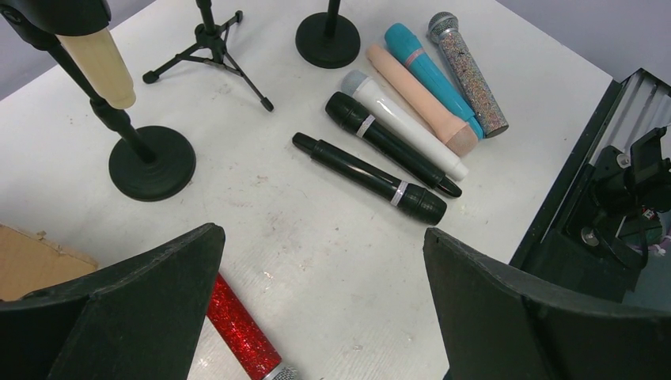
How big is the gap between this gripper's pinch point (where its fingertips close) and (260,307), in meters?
0.32

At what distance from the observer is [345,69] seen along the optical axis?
0.57 meters

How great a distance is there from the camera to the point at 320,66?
1.850ft

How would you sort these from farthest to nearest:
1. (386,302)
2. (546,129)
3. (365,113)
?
(546,129) > (365,113) > (386,302)

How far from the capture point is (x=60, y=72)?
501 mm

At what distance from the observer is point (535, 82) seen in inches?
24.11

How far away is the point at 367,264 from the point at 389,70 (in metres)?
0.31

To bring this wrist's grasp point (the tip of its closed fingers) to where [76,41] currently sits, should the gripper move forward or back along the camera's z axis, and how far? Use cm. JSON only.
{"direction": "forward", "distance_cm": 8.2}

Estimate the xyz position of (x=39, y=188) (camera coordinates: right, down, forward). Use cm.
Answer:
(-38.5, -0.7, 44.3)

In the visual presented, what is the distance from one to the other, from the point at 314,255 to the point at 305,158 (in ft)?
0.47

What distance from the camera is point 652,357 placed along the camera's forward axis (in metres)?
0.04

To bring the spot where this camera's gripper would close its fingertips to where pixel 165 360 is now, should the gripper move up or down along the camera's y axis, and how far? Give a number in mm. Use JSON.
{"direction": "down", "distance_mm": 32}

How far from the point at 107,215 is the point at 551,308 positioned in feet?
1.66

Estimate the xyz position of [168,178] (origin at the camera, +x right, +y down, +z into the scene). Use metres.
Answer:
(-0.220, -0.021, 0.456)

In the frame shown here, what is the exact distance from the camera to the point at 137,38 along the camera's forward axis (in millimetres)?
539

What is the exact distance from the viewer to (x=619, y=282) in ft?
1.63

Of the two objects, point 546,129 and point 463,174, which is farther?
point 546,129

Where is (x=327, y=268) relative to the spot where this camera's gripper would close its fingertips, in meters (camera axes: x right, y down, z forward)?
(-0.003, 0.082, 0.307)

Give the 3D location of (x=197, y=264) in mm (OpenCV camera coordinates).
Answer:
(-49, 25, 122)

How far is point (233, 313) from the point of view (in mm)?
392

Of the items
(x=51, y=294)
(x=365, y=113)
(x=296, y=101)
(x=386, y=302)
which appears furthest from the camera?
(x=296, y=101)

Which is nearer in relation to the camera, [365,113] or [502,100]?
[365,113]

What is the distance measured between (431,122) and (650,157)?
27.5cm

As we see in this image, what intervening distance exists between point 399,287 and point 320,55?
0.38 metres

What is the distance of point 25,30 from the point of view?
244 mm

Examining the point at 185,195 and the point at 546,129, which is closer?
the point at 185,195

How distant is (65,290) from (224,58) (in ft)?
1.77
